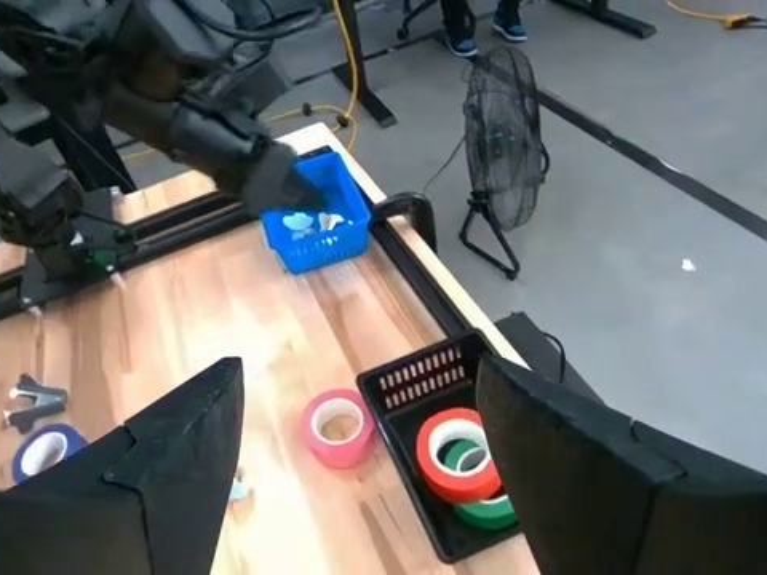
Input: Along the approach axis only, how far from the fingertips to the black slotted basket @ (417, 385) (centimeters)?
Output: Around 28.7cm forward.
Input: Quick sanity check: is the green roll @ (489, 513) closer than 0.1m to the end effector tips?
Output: no
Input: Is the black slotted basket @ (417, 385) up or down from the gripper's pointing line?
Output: Move the gripper down.
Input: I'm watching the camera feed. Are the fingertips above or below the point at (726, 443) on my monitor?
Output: In the photo, the fingertips are above the point at (726, 443).
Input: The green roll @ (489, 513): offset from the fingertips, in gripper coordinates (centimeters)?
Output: It's 10.7cm to the right, 21.3cm down and 17.8cm forward.
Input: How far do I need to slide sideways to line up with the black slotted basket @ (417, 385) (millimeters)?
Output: It comes to 75mm to the right.
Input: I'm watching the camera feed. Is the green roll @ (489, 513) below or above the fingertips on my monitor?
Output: In the photo, the green roll @ (489, 513) is below the fingertips.
